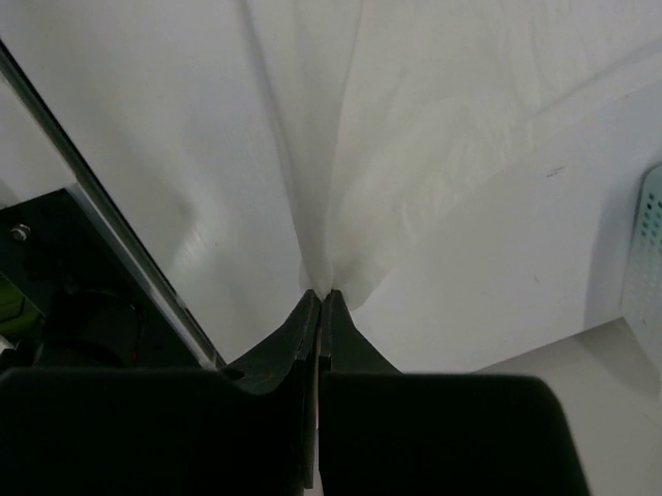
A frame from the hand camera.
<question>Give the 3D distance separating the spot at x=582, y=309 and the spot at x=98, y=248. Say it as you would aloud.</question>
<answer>Four hundred eighty-four millimetres</answer>
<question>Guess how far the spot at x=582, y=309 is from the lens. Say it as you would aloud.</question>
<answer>Four hundred fifty-six millimetres</answer>
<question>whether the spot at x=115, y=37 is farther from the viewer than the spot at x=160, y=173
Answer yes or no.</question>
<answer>No</answer>
